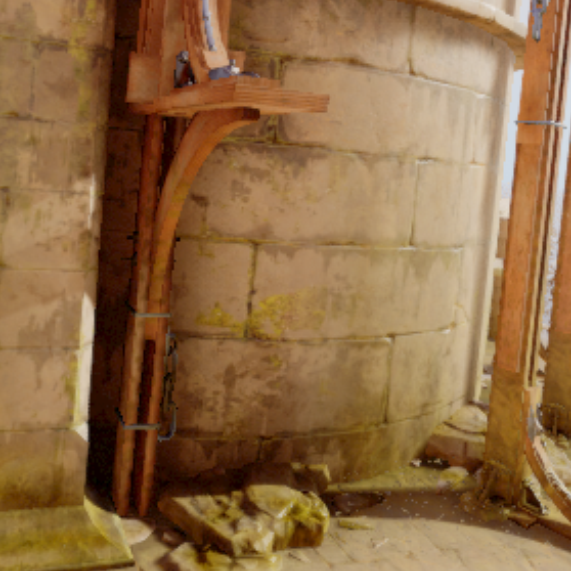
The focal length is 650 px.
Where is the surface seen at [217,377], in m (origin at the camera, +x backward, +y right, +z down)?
(-4.23, -0.44, 0.54)

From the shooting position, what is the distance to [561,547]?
4.45m

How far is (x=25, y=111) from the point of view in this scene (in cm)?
322

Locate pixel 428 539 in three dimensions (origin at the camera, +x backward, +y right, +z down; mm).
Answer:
(-4294, 798, 1418)

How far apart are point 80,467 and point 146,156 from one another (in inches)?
67.4

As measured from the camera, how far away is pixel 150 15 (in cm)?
340

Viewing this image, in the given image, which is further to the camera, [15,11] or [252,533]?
[252,533]

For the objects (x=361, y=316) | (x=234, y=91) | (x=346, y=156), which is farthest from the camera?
(x=361, y=316)

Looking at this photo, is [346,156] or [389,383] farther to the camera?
[389,383]

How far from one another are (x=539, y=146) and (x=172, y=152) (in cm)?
238

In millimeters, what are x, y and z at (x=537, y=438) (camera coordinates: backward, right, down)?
(-4723, 1587, 925)

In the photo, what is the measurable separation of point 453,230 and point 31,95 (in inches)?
126

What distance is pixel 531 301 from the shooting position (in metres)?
4.55

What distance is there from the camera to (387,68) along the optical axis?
4.27m

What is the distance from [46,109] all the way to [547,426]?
16.4 feet

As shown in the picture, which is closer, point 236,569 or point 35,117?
point 35,117

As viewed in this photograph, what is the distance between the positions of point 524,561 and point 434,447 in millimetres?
1164

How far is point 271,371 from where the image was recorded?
14.3ft

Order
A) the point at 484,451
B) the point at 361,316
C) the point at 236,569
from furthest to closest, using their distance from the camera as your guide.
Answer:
the point at 484,451 → the point at 361,316 → the point at 236,569

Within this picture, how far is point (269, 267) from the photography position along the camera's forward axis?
4.19m

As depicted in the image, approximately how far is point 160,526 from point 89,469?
23.8 inches

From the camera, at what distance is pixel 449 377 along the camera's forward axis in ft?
17.9

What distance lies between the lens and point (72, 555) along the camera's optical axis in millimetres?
3473
